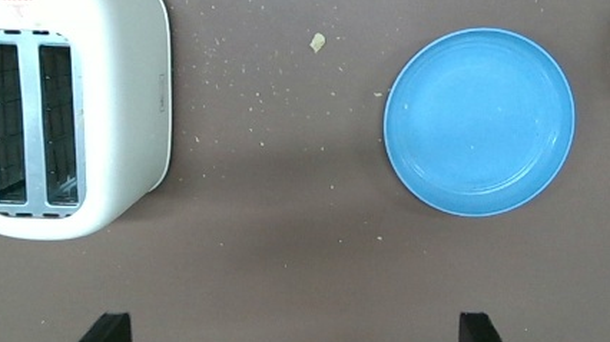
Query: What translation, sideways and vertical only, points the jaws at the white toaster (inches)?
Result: Left by 8.6 in; up by 1.7 in.
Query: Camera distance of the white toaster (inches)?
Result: About 18.2 in.
